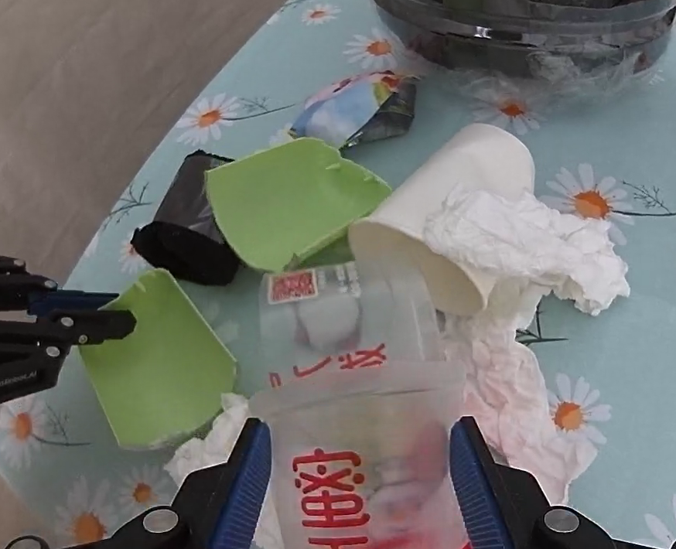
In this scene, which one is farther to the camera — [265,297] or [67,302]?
[67,302]

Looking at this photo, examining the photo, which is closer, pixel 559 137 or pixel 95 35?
pixel 559 137

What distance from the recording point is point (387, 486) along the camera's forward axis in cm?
11.2

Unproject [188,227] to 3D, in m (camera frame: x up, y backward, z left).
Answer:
(0.027, -0.258, 0.084)

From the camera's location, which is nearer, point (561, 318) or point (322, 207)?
point (561, 318)

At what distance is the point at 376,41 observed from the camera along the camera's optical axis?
385 millimetres

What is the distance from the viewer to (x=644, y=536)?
16.7 centimetres

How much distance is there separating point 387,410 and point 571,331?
0.155 meters

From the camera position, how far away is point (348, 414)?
119 mm

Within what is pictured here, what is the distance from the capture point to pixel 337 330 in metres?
0.189

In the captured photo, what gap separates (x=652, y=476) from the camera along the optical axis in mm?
180

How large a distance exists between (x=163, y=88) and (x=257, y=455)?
0.630 meters

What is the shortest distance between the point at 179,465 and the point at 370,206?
0.171 m

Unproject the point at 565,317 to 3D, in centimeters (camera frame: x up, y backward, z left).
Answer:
(-2.1, -23.2, -12.0)

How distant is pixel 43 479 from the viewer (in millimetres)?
262

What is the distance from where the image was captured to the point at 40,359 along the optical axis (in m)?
0.179

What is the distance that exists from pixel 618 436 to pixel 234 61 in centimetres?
43.6

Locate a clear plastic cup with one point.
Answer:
(356, 464)
